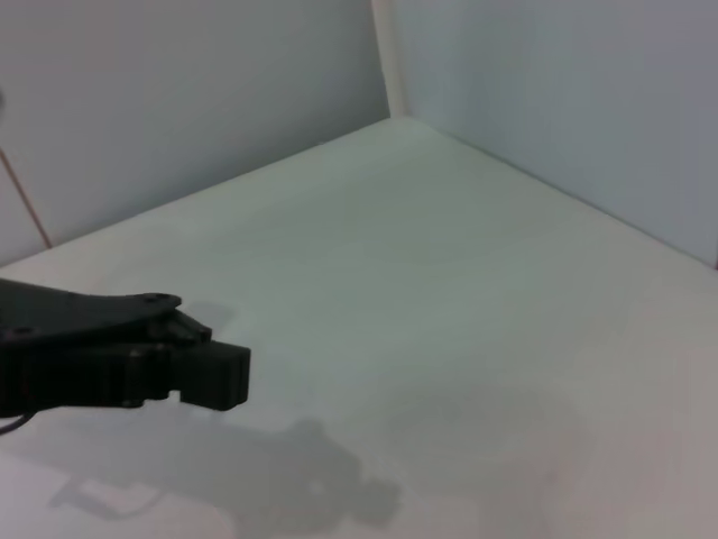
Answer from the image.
Question: Is point column 702, row 201 farther from the camera than point column 530, row 448, or is it the other way around?
Answer: My answer is point column 702, row 201.

Question: Looking at this photo, what's the depth of point column 682, row 357? Roughly is fine.
Answer: Roughly 40 cm from the viewpoint.

Question: Can you estimate how far point column 702, row 201 is from point column 229, row 73? Roughly is fine.
Answer: 42 cm or so.

Question: Depth estimate for point column 413, row 339, please. Roughly is fine.
Answer: Close to 46 cm.

Question: If you measured straight from point column 682, row 357 to point column 461, row 110 with a ruler, what would you get? Roughly is fine.
Answer: Around 33 cm, point to point.

